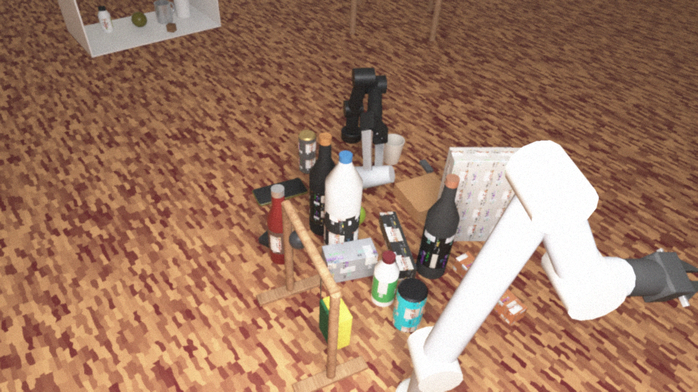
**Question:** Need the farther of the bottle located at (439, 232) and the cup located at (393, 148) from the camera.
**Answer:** cup

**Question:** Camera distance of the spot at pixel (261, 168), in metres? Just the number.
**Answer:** 1.51

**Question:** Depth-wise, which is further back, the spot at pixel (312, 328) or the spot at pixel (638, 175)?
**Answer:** spot at pixel (638, 175)

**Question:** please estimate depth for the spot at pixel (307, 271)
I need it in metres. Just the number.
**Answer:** 1.21

